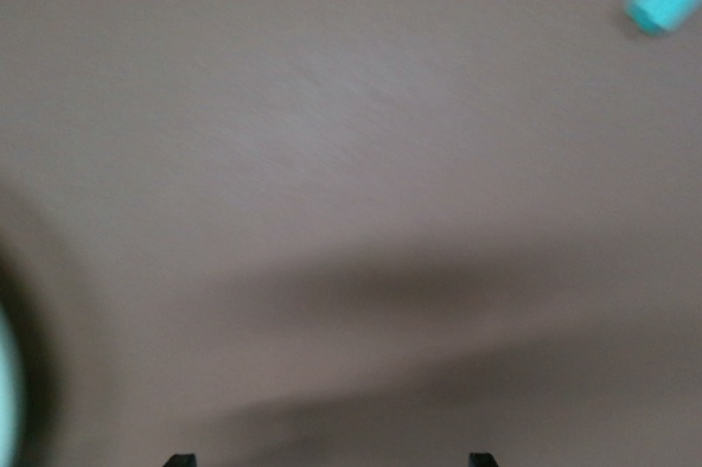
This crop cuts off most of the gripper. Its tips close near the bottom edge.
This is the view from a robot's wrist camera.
**Question:** Find the left/right offset of the blue plate near (1, 403) relative to the tips of the gripper. [cm]
**Answer:** Left by 14.3 cm

**Question:** Ignoring left-right and up-down, how far ahead of the fingers along the tool axis is the blue plate near (1, 403) (cm)?
**Answer:** 3.0 cm

